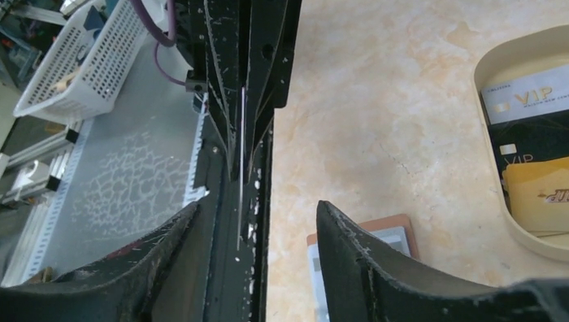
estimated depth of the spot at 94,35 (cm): 87.0
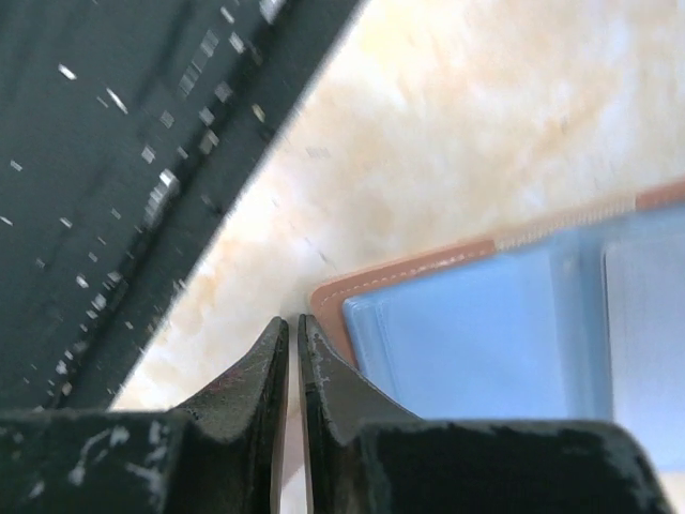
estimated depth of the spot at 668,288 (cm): 14.9
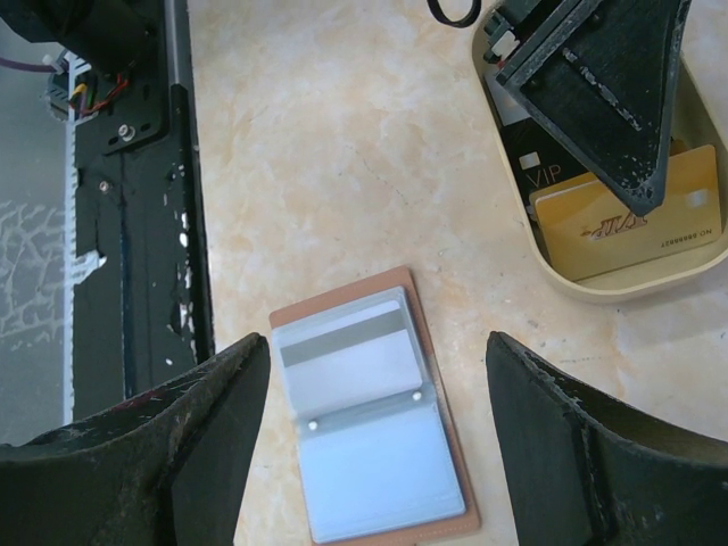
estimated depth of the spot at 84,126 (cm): 45.8
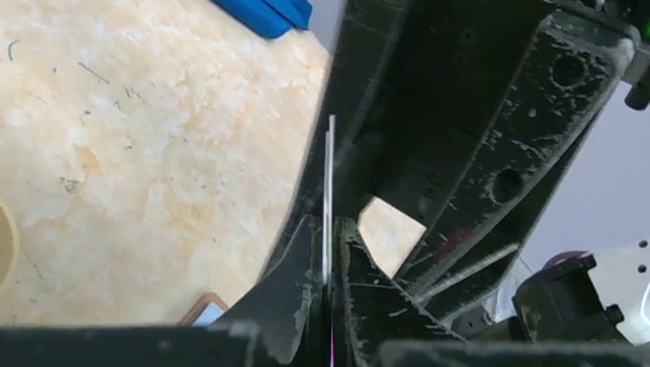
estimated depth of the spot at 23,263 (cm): 27.9
